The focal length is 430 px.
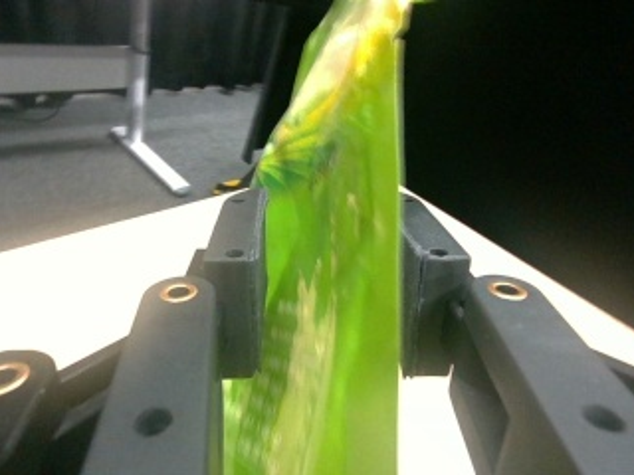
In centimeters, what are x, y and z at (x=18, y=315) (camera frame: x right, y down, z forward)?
(-18.6, 4.9, 25.6)

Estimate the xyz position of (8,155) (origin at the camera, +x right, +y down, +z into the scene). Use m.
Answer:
(-1.082, -0.289, 1.437)

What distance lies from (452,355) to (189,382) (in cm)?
5.2

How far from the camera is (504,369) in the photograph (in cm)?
6.4

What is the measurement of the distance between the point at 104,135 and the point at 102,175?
0.33 meters

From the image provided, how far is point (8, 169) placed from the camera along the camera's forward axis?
1.37 m

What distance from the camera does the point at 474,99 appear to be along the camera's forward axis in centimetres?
74.0

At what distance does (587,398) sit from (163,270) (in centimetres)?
31.2

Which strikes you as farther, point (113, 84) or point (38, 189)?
point (113, 84)

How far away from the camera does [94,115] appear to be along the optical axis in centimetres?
183.7

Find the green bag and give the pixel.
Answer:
(337, 246)

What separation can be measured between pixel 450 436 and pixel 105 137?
1.81m

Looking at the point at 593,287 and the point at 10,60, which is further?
the point at 10,60

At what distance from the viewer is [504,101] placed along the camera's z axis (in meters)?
0.71

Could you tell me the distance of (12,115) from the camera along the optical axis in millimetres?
1640

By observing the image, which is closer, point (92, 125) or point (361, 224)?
point (361, 224)

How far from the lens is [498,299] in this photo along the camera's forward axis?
7.5 centimetres

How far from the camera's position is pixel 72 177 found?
4.738ft
